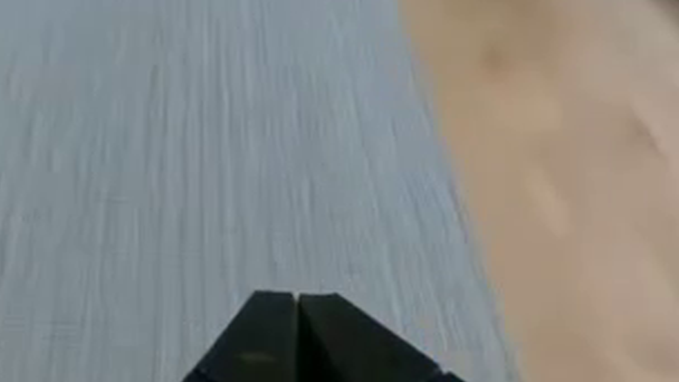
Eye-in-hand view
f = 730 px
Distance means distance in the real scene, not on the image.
**Kindly provide the distance between the spot at pixel (400, 164) and the spot at pixel (226, 313). Roughly is fine.**
12 centimeters.

**How much farther away does the spot at pixel (400, 164) sit than the spot at pixel (226, 313)? Roughly is fine.**
9 centimeters.

**Distance, the spot at pixel (202, 168) to the spot at pixel (635, 304)? Roughly is fine.**
18 centimeters.

**Which is at less depth: the spot at pixel (202, 168) or the spot at pixel (68, 322)?**
The spot at pixel (68, 322).

**closest to cam between the spot at pixel (615, 141) and the spot at pixel (537, 240)?**
The spot at pixel (537, 240).

**the depth at the spot at pixel (635, 304)? Roughly is fine.**
31 centimeters.

